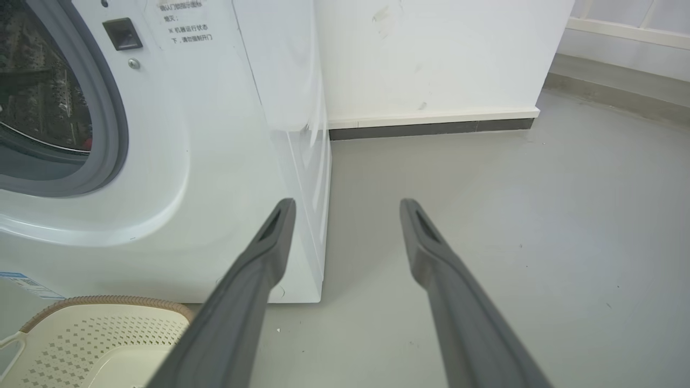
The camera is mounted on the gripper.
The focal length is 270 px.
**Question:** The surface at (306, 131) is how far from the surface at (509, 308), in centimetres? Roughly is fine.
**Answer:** 50 centimetres

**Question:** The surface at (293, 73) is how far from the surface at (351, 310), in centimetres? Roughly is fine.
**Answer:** 43 centimetres

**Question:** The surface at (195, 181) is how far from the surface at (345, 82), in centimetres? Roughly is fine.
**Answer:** 65 centimetres

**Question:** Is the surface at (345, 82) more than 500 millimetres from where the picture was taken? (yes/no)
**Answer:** yes

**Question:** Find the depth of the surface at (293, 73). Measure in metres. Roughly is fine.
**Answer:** 0.35 metres

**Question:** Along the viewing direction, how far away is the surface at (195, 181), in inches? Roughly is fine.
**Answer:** 11 inches

